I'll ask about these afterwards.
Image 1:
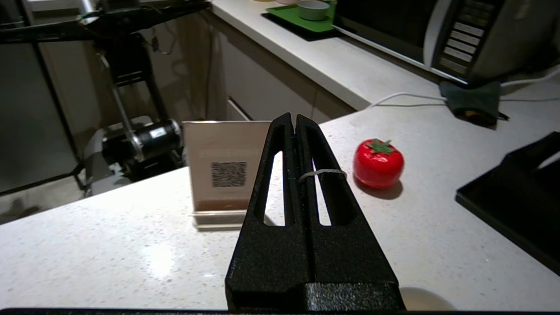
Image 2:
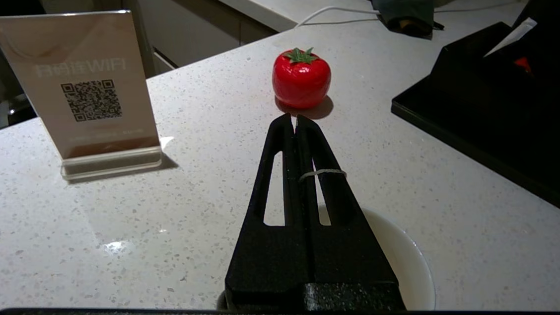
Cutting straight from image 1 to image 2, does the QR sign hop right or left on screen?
left

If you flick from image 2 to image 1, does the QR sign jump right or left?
right

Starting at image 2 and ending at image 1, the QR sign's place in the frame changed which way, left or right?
right

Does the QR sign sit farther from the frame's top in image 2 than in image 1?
no

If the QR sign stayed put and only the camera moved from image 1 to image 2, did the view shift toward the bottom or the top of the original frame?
the bottom

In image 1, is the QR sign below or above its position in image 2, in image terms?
below

